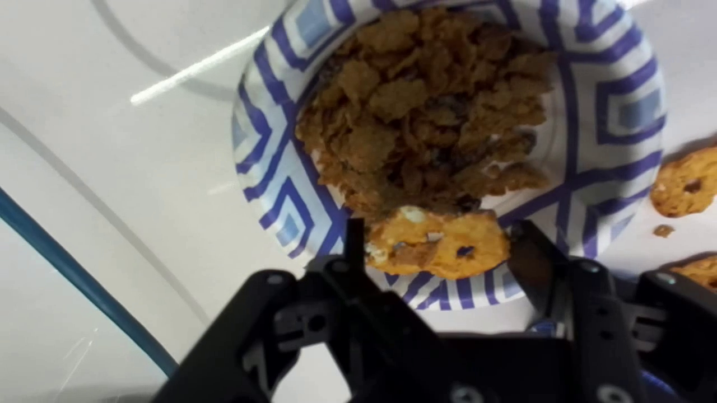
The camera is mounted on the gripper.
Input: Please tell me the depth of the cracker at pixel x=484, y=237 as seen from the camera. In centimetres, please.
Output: ~15.3 centimeters
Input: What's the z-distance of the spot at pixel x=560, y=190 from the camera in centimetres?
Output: ~17.1 centimeters
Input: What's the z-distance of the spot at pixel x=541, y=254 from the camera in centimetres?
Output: ~13.6 centimeters
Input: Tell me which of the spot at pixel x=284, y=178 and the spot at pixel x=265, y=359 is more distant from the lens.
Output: The spot at pixel x=284, y=178
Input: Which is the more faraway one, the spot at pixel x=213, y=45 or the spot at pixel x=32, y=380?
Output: The spot at pixel x=32, y=380
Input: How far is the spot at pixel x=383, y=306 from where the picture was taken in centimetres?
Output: ~9.6 centimeters
